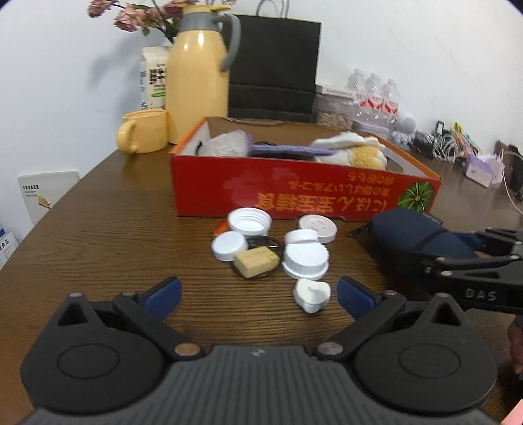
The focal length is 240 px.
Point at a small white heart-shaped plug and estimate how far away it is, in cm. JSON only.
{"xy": [311, 294], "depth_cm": 17.1}
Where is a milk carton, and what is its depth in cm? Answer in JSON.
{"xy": [154, 82], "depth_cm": 46.7}
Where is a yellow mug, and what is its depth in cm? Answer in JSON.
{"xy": [144, 134], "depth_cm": 41.8}
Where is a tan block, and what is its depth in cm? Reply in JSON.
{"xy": [257, 262], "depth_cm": 19.1}
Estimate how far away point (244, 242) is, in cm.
20.9
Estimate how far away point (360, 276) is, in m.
0.203
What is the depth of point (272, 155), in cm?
26.6
